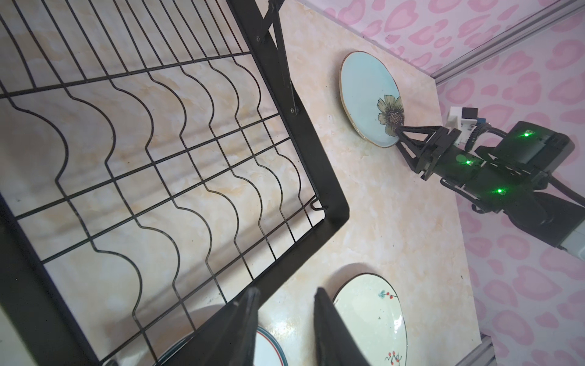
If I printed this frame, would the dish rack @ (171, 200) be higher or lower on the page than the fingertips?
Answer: Higher.
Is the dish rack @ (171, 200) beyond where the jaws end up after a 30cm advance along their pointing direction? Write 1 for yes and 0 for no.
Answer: 0
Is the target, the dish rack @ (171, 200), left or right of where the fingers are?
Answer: Left.
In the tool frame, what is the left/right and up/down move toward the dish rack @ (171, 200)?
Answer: 12.4cm left / 2.9cm down.
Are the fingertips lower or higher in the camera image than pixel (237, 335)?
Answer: Higher.
